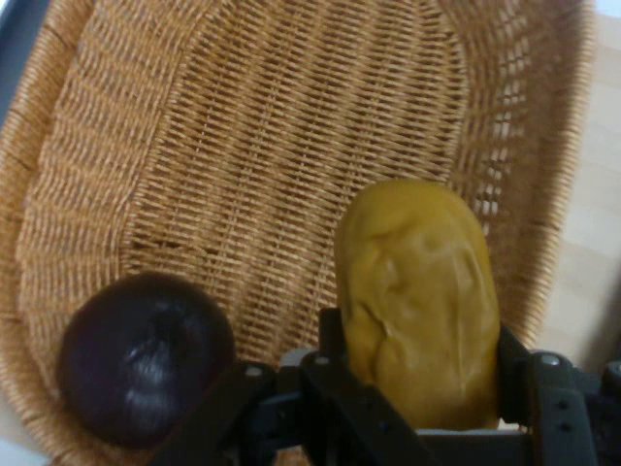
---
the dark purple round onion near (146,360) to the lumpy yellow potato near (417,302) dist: 0.15 metres.
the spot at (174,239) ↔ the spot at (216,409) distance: 0.22 metres.
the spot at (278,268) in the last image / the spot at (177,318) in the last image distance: 0.07 metres.
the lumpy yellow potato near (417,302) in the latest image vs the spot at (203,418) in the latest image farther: The lumpy yellow potato near (417,302) in the latest image.
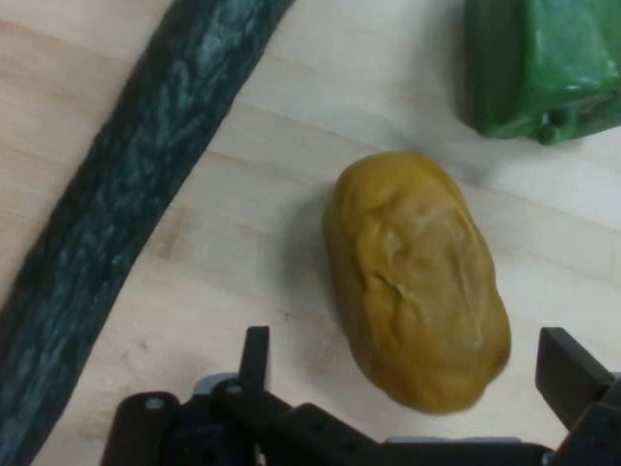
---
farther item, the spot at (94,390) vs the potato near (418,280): The spot at (94,390).
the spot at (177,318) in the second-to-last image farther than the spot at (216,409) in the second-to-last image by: 0.15 metres.
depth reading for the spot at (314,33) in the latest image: 0.25 metres.
